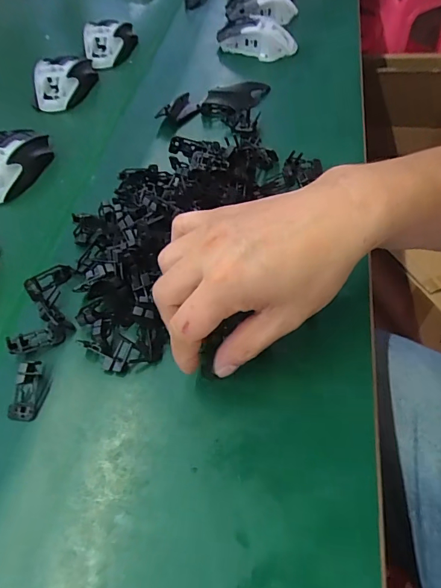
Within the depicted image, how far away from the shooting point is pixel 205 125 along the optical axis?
20.07 inches

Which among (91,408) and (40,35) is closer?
(91,408)

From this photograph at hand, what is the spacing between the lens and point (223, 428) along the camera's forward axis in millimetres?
302

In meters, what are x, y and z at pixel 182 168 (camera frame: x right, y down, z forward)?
(-0.039, -0.129, 0.427)

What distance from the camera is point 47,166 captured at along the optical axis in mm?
482

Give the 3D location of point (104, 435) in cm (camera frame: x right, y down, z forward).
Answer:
(-8.4, 10.2, 30.0)

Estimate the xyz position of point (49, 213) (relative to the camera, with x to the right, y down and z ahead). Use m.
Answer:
(-0.176, -0.082, 0.426)

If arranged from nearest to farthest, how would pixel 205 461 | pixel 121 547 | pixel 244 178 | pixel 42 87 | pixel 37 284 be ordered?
pixel 121 547
pixel 205 461
pixel 37 284
pixel 244 178
pixel 42 87

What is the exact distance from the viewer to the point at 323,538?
0.853 ft

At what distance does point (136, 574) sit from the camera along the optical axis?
0.819ft

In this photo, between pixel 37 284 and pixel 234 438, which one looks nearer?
pixel 234 438

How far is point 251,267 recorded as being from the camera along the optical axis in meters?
0.24

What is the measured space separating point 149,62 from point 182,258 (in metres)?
0.46

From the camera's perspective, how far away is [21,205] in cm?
44.2

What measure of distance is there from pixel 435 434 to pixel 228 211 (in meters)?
0.27

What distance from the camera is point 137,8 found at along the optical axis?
0.76 meters

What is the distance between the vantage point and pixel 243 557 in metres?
0.26

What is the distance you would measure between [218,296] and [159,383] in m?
0.11

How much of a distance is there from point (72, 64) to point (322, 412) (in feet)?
1.72

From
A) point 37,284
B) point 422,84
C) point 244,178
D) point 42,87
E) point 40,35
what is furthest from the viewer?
point 40,35

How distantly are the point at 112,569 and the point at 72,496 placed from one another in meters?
0.05

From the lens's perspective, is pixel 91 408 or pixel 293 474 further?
pixel 91 408

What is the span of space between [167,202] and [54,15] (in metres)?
0.94
